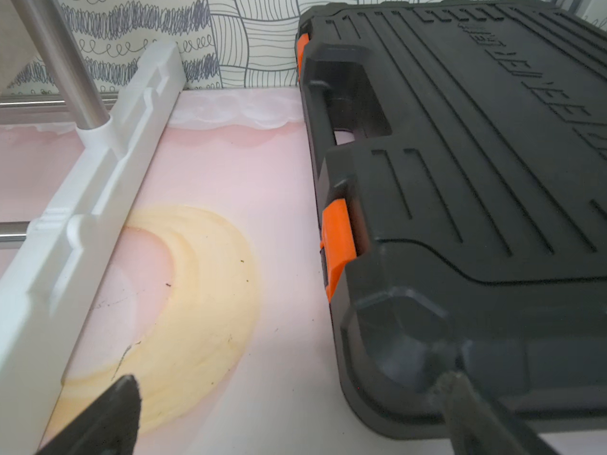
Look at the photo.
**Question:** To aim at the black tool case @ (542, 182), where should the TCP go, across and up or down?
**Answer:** right by 5.1 in; up by 1.0 in

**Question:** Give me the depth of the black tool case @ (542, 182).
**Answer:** roughly 6.5 in

